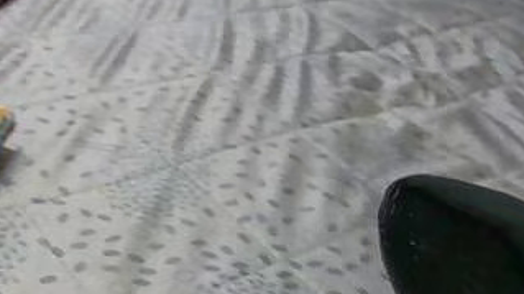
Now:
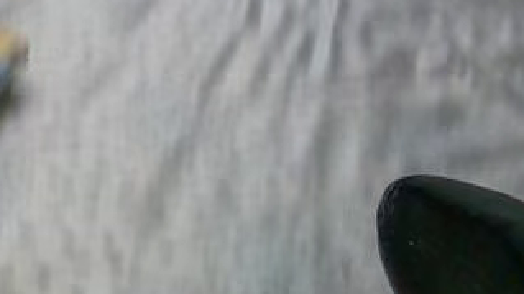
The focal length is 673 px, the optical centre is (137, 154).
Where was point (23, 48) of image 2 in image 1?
[9, 119]
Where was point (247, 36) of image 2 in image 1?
[219, 81]
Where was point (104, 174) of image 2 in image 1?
[88, 239]
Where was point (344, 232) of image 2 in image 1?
[307, 278]
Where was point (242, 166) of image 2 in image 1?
[214, 219]
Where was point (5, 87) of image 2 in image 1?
out of view
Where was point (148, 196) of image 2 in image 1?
[129, 257]
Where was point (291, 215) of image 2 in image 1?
[259, 266]
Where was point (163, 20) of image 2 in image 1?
[140, 71]
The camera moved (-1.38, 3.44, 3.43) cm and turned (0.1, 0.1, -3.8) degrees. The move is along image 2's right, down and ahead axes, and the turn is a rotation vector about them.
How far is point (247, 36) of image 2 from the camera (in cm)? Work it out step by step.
Same point in image 1: (219, 81)
Lens distortion: small
With the camera's turn undone = (219, 81) rotated by (-0.1, -0.1, 3.8) degrees = (222, 88)
Disparity in y = 88 - 36 = 52 px
Pixels from centre = 88 - 154 = -66 px
Depth = (focal length · move down - pixels from centre · move ahead) / disparity = (673 · 3.44 - (-66) · 3.43) / 52 = (2315.12 - (-226.38)) / 52 = 2541.5 / 52 = 48.9 cm
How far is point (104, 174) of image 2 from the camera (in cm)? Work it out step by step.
Same point in image 1: (88, 239)
Lens distortion: small
With the camera's turn undone = (88, 239) rotated by (-0.1, -0.1, 3.8) degrees = (81, 237)
Disparity in y = 237 - 174 = 63 px
Pixels from centre = 237 - 154 = 83 px
Depth = (focal length · move down - pixels from centre · move ahead) / disparity = (673 · 3.44 - 83 · 3.43) / 63 = (2315.12 - 284.69) / 63 = 2030.43 / 63 = 32.2 cm
